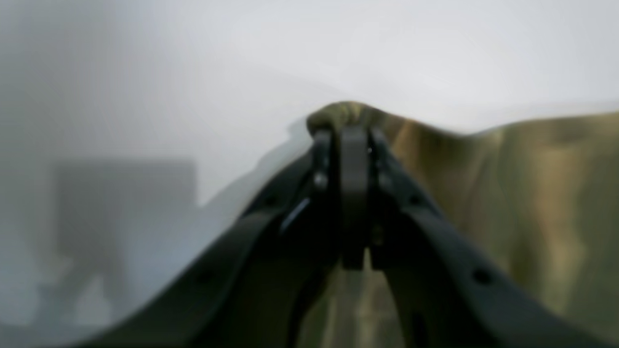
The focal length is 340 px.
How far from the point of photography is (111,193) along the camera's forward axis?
0.436 ft

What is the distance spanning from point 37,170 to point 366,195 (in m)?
0.123

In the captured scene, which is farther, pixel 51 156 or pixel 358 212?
pixel 51 156

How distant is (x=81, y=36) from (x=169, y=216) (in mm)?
72

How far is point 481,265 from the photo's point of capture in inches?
2.48

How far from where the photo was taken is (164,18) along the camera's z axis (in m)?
0.126

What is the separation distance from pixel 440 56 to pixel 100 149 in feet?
0.429

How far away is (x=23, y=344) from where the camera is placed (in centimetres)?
14.1

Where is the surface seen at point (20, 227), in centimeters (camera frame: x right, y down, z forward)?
(-10.7, 2.0, 13.6)

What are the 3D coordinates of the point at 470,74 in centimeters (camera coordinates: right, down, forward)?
(6.1, -3.8, 12.0)

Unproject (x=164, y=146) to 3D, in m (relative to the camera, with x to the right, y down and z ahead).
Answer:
(-0.053, -0.010, 0.130)

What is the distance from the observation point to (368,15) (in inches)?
4.74

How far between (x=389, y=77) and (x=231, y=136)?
0.206ft

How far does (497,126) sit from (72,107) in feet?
0.521

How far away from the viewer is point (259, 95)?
0.413 ft

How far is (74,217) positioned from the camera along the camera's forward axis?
135 mm

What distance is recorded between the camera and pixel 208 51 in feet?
0.412

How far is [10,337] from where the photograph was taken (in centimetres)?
14.1

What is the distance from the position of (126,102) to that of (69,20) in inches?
1.38
